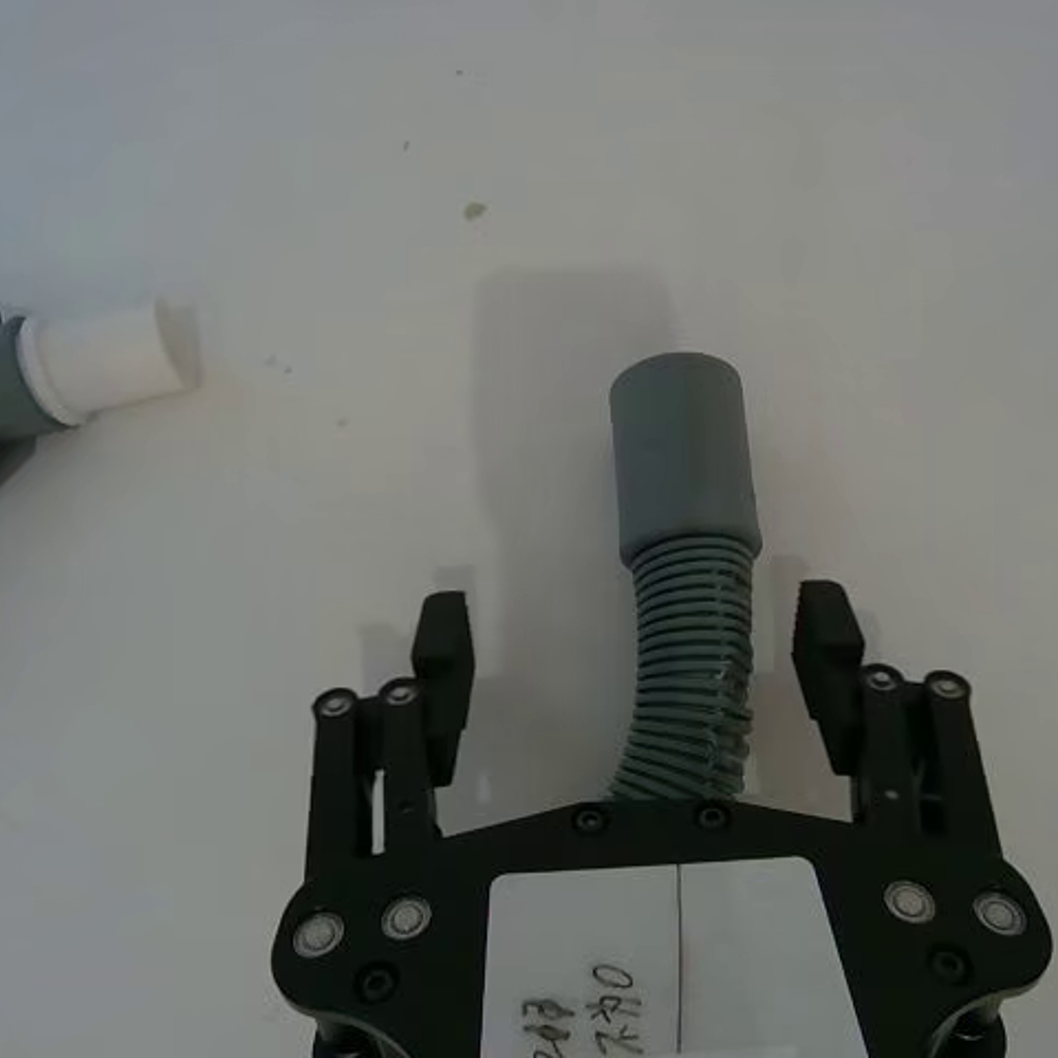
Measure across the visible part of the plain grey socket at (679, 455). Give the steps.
Real size ≈ 2.7 cm
Opposite edges: (615, 460), (747, 451)
Apparent size = sqrt((747 - 615)^2 + (460 - 451)^2) = 132 px
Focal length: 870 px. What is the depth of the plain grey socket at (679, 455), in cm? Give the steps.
Depth = focal length * real size / apparent size = 870 * 2.7 / 132 = 17.8 cm
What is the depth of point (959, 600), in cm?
19.9
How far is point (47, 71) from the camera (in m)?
0.250
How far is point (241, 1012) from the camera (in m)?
0.171
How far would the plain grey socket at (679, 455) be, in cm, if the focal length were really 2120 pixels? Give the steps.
Depth = focal length * real size / apparent size = 2120 * 2.7 / 132 = 43.4 cm
